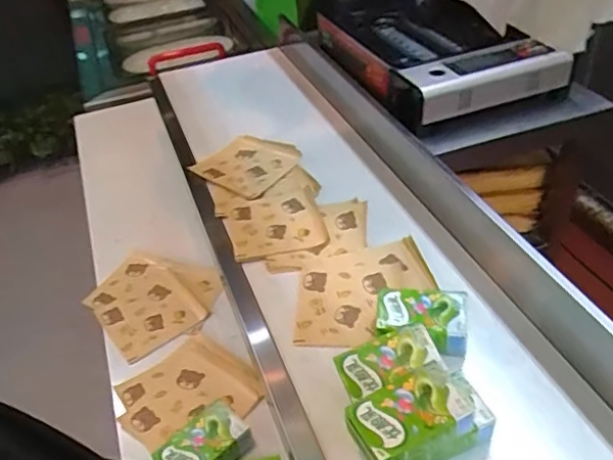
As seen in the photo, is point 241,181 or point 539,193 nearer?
point 241,181

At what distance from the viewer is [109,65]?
2611 mm

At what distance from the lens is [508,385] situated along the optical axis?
2.150ft

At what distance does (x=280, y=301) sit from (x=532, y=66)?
25.07 inches

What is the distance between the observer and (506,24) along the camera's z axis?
0.482 meters

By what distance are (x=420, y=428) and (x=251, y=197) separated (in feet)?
1.769

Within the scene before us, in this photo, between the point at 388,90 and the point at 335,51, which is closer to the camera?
the point at 388,90

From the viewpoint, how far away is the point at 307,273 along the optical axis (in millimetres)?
821

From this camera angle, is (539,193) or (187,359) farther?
(539,193)

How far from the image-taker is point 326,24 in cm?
129.2

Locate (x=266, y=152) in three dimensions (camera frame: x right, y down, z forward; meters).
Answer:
(-0.075, -0.143, 1.076)

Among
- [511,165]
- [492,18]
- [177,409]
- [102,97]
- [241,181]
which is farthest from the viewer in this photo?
[102,97]

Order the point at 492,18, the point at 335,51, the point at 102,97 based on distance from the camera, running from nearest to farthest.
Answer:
1. the point at 492,18
2. the point at 335,51
3. the point at 102,97

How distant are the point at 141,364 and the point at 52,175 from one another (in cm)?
194.8

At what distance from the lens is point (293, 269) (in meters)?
0.838

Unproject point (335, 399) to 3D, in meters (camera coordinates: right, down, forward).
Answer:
(0.033, 0.190, 0.653)

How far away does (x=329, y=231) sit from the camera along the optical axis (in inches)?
34.86

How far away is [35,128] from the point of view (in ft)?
8.748

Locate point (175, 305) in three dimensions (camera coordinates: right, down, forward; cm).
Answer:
(-21.8, 12.5, 96.5)

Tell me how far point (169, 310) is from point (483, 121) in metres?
0.626

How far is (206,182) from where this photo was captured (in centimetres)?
100.1

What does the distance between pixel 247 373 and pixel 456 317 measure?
1.022 ft

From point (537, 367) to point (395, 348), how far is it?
184 mm
